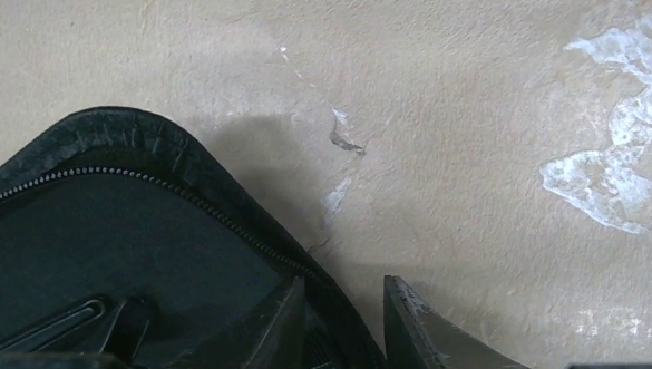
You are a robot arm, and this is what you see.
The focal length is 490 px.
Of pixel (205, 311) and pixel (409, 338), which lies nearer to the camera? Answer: Pixel (409, 338).
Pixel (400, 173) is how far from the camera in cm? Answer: Around 15.2 cm.
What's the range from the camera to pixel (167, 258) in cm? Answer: Around 14.5 cm.
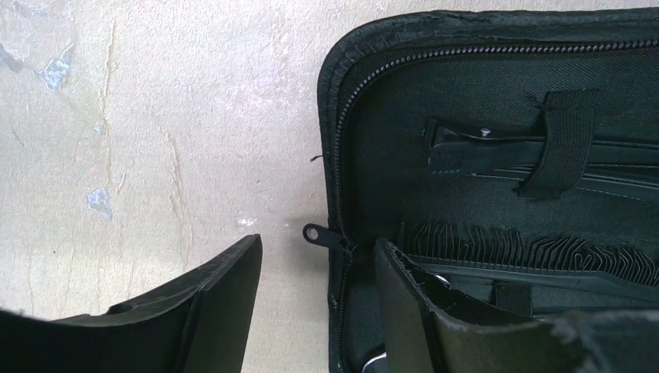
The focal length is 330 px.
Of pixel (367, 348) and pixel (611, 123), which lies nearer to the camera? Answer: Pixel (611, 123).
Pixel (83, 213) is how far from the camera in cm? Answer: Around 19.0 cm.
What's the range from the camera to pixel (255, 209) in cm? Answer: Around 16.9 cm.
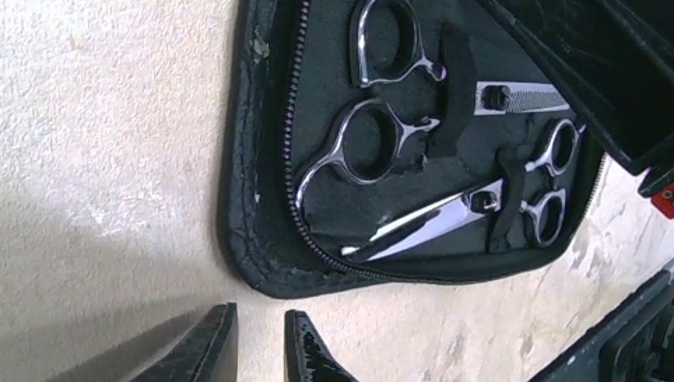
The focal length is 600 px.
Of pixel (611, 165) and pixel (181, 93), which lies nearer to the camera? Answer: Pixel (181, 93).
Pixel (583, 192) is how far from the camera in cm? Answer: Around 28.7 cm.
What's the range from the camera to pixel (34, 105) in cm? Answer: Around 11.2 cm.
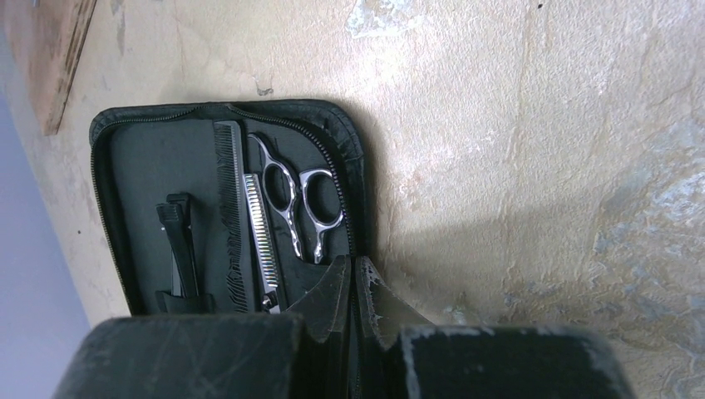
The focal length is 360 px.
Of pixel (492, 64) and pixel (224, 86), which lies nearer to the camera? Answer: Pixel (492, 64).
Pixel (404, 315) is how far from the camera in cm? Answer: Around 8.4 cm.
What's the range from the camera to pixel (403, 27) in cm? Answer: Around 12.6 cm.
